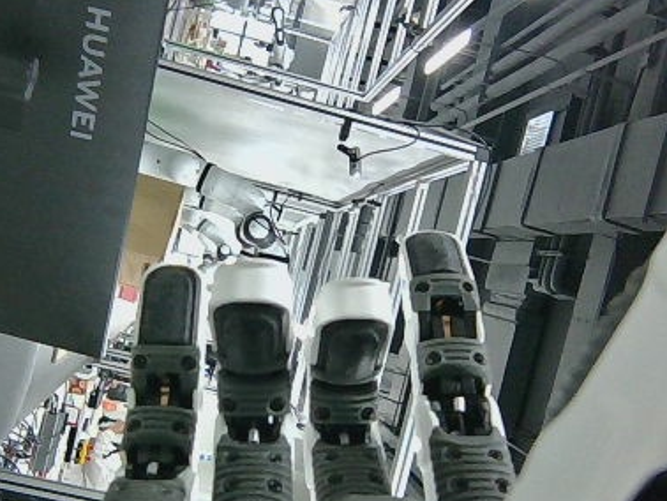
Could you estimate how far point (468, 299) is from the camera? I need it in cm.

21.1 centimetres, roughly.

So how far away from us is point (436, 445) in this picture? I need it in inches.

I'd say 7.5 inches.

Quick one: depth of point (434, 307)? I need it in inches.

I'd estimate 8.2 inches.

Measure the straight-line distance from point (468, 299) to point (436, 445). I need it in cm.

Around 4.0 centimetres.

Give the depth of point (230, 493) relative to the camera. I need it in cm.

Maybe 18.6 centimetres.

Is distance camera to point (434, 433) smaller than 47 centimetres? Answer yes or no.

Yes.

